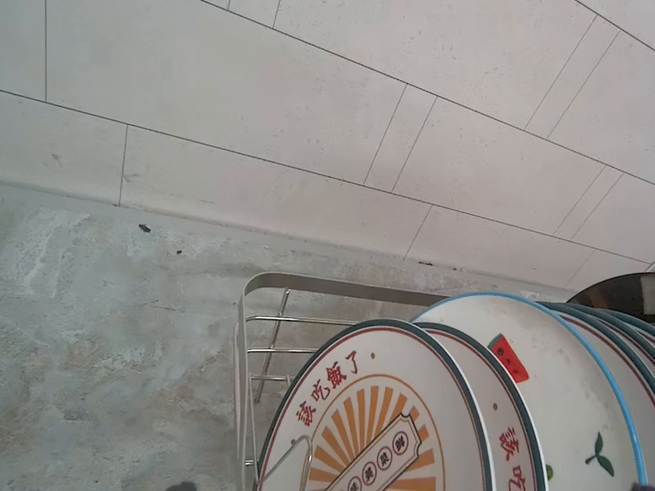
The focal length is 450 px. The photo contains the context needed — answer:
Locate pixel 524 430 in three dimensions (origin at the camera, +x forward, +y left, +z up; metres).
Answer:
(0.202, -0.095, -0.084)

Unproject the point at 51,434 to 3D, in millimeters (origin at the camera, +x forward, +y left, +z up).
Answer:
(319, 168, -111)

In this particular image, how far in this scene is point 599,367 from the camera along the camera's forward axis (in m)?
0.210

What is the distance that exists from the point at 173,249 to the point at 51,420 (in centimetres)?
17.3

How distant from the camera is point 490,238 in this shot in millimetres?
611

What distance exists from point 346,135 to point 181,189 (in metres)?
0.178

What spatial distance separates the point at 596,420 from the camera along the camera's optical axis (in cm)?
20.6

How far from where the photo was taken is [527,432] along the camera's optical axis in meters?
0.201

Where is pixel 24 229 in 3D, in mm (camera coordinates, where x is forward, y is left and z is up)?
(428, 244, 13)

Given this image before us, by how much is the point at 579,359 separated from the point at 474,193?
0.360 metres

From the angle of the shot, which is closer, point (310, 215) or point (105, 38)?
point (105, 38)

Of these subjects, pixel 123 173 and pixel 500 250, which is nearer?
pixel 123 173

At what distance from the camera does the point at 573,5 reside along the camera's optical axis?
1.358 feet

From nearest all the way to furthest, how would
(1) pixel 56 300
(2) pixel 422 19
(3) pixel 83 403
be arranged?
(3) pixel 83 403, (1) pixel 56 300, (2) pixel 422 19

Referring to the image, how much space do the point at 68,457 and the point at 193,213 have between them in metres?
0.263

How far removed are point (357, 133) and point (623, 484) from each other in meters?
0.384

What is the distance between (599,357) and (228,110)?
38.2 centimetres

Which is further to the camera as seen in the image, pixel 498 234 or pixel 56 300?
pixel 498 234

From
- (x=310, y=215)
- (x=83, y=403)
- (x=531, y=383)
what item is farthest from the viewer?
(x=310, y=215)

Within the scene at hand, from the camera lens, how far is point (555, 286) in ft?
2.280

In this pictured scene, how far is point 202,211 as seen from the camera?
52.5 centimetres

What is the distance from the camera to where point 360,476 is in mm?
252

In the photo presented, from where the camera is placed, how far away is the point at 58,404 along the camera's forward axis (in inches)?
13.13
